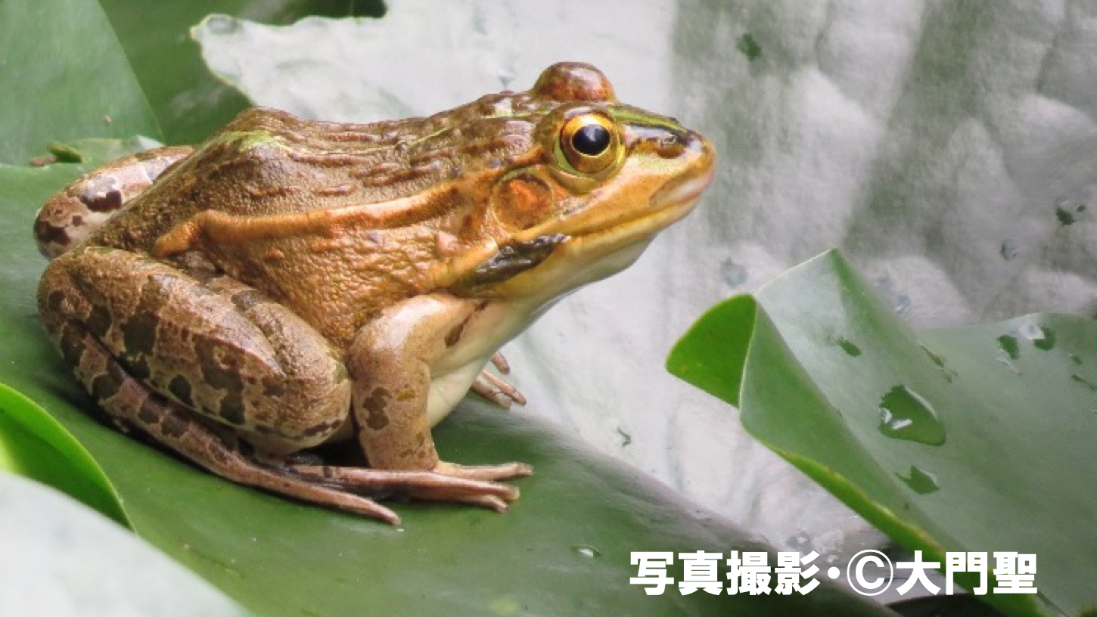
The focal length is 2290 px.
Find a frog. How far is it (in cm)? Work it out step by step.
Location: (352, 277)
Endpoints: (68, 365), (714, 165)
Apparent size = sqrt((714 - 68)**2 + (365 - 165)**2) = 676 px
Physical size ~ 6.4 cm
Depth = focal length * physical size / apparent size = 2290 * 6.4 / 676 = 21.7 cm
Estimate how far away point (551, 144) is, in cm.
22.0
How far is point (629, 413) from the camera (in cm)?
22.3
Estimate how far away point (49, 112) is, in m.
0.245
